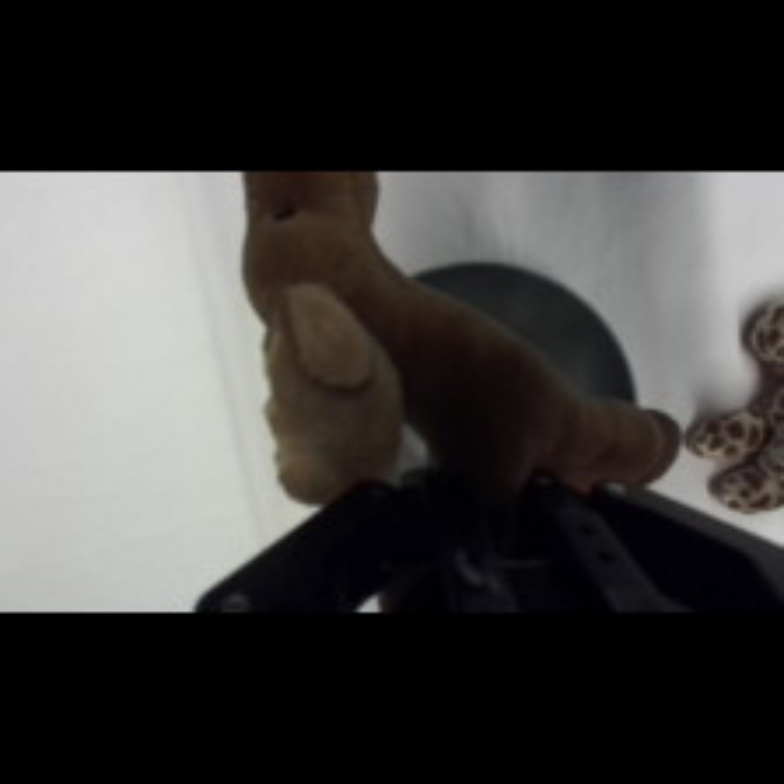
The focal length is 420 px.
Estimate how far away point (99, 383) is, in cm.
31.2
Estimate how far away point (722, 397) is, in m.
0.273
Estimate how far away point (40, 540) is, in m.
0.339
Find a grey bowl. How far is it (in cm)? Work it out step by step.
Location: (568, 334)
Opposite edges: (463, 264), (631, 378)
Span in pixels = √((631 - 463)² + (378 - 264)²) = 203 px
Real span ≈ 10.3 cm
Depth = focal length × real span / span in pixels = 420 × 10.3 / 203 = 21.3 cm
